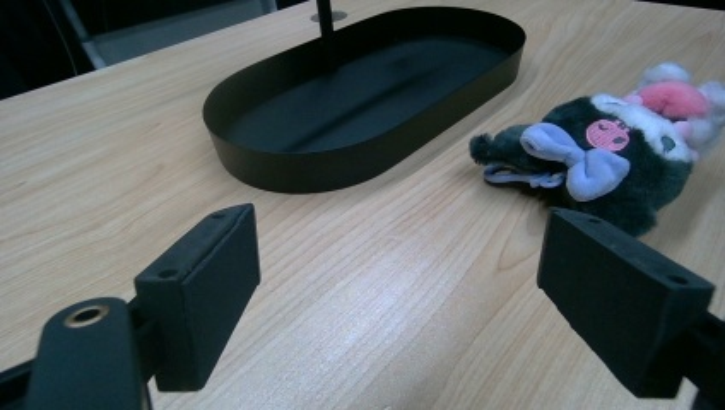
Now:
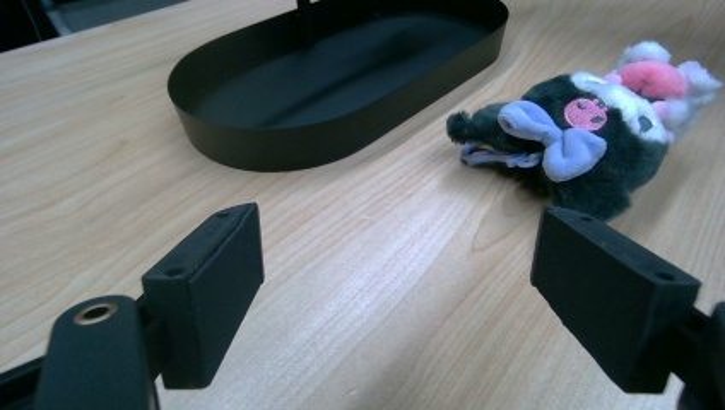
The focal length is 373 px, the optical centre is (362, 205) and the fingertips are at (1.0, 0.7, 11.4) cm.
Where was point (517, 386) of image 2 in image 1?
[549, 405]
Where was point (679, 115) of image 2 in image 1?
[702, 134]
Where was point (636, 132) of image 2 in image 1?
[659, 152]
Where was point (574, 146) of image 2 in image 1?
[597, 166]
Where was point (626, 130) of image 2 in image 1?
[649, 150]
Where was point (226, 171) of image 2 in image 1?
[257, 193]
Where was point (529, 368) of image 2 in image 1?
[560, 386]
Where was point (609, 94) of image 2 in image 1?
[630, 115]
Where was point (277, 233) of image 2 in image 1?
[308, 253]
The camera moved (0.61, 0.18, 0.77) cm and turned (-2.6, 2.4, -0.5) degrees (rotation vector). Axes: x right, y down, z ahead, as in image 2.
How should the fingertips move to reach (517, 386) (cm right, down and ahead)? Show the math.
Same point in image 1: (549, 405)
Lens distortion: small
With the camera's turn undone = (549, 405) rotated by (2.6, -2.4, 0.5) degrees = (524, 382)
Parallax in x = 524 - 517 = 7 px, too small to triangulate
Depth by eye: about 13.4 cm
Right of the camera = (x - centre x) * depth / focal length = (517 - 362) * 13.4 / 373 = 5.6 cm
Down from the camera = (y - centre y) * depth / focal length = (386 - 205) * 13.4 / 373 = 6.5 cm
From the fingertips = (right, down, depth) - fingertips = (5.6, 6.5, 13.4) - (1.0, 0.7, 11.4) = (4.6, 5.8, 2.0) cm
Between the fingers? no
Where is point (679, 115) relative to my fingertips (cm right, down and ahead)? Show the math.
Same point in image 1: (702, 134)
Lens distortion: small
With the camera's turn undone = (702, 134) rotated by (2.6, -2.4, 0.5) degrees = (678, 122)
Parallax in y = 122 - 115 = 7 px, too small to triangulate
Depth by eye: about 18.4 cm
Right of the camera: about 15.8 cm
Down from the camera: about -4.5 cm
From the fingertips = (right, down, depth) - fingertips = (15.8, -4.5, 18.4) - (1.0, 0.7, 11.4) = (14.8, -5.2, 7.0) cm
Between the fingers? no
